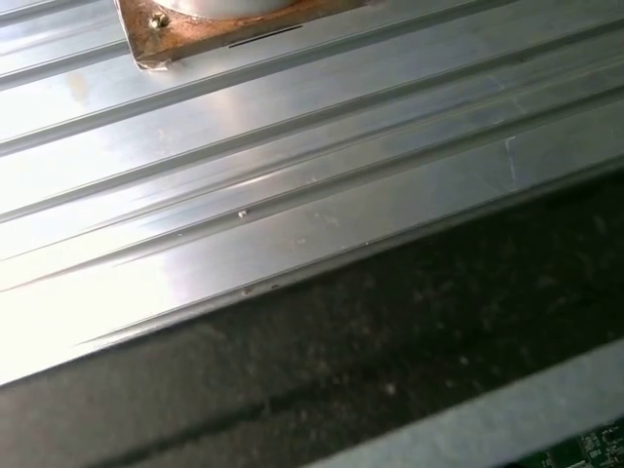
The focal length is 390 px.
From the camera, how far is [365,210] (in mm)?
201

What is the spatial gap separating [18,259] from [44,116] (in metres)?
0.080

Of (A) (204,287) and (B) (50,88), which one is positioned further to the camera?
(B) (50,88)

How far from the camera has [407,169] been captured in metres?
0.207

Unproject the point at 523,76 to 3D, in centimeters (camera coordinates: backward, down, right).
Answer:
(-21.9, -9.3, 12.1)

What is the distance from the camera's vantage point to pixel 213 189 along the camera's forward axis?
0.206 m

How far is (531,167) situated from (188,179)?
0.599ft

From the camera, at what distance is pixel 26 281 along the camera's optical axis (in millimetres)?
193

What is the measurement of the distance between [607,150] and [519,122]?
0.047m

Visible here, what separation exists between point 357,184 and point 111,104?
0.143 meters

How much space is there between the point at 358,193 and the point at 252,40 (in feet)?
0.359

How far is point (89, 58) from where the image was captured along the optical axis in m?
0.218

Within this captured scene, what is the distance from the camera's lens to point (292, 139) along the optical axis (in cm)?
21.1

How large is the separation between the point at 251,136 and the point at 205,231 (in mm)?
58

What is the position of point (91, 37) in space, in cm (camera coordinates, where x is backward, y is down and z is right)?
(-22.0, -11.6, -12.8)

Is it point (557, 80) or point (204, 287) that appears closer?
point (204, 287)

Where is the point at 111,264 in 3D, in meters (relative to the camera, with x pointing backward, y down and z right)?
(-0.197, 0.013, -0.103)

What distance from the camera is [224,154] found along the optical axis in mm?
209

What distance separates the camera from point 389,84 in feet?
0.716

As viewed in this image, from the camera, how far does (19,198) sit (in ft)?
0.669
